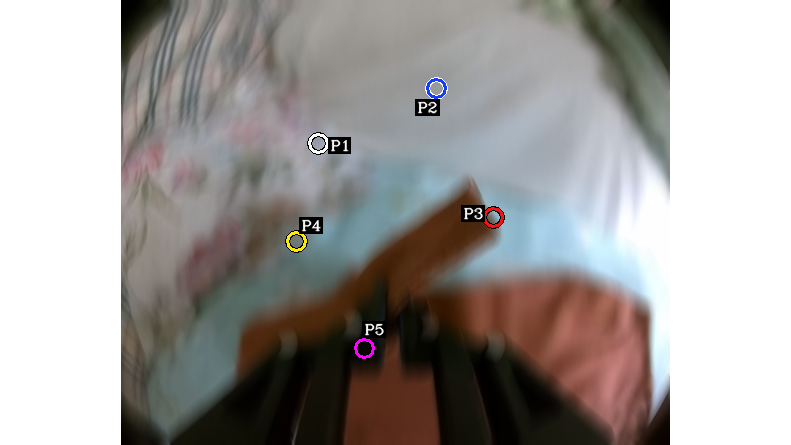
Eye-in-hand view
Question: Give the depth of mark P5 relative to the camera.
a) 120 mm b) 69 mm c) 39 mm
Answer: b

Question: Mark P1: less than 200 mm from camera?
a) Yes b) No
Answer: b

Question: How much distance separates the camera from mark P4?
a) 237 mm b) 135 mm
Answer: a

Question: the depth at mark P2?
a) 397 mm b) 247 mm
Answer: b

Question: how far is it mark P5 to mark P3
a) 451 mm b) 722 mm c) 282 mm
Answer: c

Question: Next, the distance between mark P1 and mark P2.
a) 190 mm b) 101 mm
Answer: a

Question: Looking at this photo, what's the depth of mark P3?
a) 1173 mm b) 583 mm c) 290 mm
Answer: c

